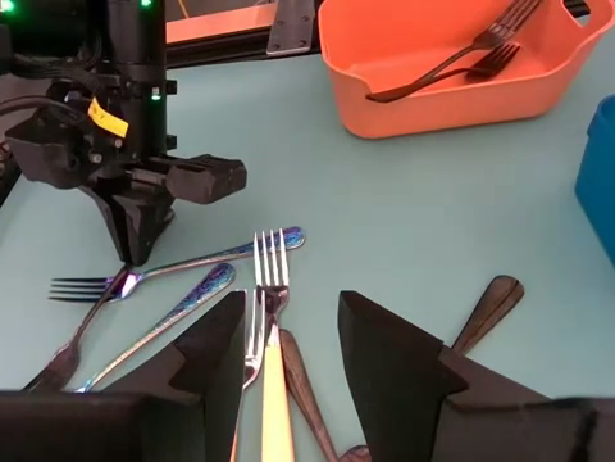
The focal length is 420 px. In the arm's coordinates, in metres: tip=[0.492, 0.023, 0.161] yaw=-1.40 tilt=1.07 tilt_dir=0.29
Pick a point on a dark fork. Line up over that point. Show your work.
Dark fork: at (509, 23)
Going straight down, the gripper lands at: (335, 457)
Offset right in the picture ≈ 0.207 m
Offset up in the picture ≈ 0.337 m
Picture right, in the arm's axes = (cos(yaw), sin(yaw)) = (cos(-1.40), sin(-1.40)) = (0.170, -0.985)
Picture up, in the arm's axes = (-sin(yaw), cos(yaw)) = (0.985, 0.170)
Move = offset right · picture right + offset up · picture up = 0.207 · (0.170, -0.985) + 0.337 · (0.985, 0.170) = (0.367, -0.147) m
Target = tip + move = (0.492, 0.023) + (0.367, -0.147) = (0.859, -0.124) m
Distance to move = √(0.367² + (-0.147)²) = 0.395 m
Already lined up (within 0.02 m)? 0.395 ≥ 0.02, so no
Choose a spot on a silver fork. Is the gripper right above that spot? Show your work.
Silver fork: at (82, 289)
Going straight down, the gripper lands at: (335, 457)
Offset right in the picture ≈ -0.191 m
Offset up in the picture ≈ 0.134 m
Picture right, in the arm's axes = (cos(yaw), sin(yaw)) = (cos(-1.40), sin(-1.40)) = (0.170, -0.985)
Picture up, in the arm's axes = (-sin(yaw), cos(yaw)) = (0.985, 0.170)
Move = offset right · picture right + offset up · picture up = -0.191 · (0.170, -0.985) + 0.134 · (0.985, 0.170) = (0.100, 0.211) m
Target = tip + move = (0.492, 0.023) + (0.100, 0.211) = (0.592, 0.234) m
Distance to move = √(0.100² + 0.211²) = 0.233 m
Lined up (within 0.02 m)? 0.233 ≥ 0.02, so no
